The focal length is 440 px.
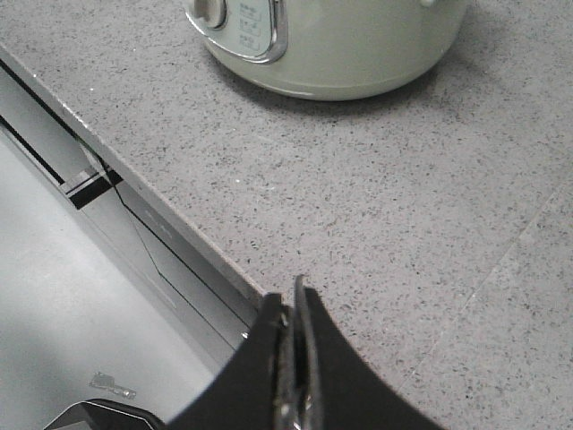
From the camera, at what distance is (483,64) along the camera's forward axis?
41.9 cm

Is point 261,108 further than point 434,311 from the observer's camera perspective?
Yes

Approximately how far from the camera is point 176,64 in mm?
407

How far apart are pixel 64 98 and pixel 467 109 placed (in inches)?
13.65

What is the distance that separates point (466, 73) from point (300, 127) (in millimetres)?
170

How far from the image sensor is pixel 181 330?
1141mm

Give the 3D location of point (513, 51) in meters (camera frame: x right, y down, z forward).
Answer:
(0.223, -0.148, 0.431)

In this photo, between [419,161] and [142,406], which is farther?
[142,406]

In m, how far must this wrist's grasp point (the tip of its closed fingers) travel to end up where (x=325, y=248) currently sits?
0.19

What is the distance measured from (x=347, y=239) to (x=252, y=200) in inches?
2.99

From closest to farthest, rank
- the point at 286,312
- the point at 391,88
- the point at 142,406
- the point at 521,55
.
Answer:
the point at 286,312
the point at 391,88
the point at 521,55
the point at 142,406

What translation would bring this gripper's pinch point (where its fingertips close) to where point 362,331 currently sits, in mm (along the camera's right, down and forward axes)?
(46, 47, 159)

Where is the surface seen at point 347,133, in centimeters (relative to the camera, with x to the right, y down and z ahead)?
(5.3, -5.9, 36.6)

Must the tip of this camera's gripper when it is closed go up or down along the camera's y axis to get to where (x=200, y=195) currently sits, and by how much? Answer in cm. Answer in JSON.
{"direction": "up", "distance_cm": 3.9}

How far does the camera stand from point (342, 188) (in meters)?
0.34

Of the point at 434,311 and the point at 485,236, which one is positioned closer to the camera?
the point at 434,311

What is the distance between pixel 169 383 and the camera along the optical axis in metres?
1.07

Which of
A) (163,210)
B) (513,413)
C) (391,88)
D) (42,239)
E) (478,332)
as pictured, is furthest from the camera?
(42,239)

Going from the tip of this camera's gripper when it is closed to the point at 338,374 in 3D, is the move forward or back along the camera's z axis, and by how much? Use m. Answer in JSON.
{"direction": "back", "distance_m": 0.041}

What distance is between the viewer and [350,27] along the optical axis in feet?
0.98

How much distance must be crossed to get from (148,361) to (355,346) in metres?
0.96

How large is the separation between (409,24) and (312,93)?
0.09 metres

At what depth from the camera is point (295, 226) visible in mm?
315

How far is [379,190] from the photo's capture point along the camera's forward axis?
33.4cm

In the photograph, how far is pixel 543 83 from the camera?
0.41 meters

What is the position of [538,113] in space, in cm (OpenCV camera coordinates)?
(22.0, -7.9, 38.5)

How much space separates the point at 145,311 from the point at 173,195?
93.5 centimetres
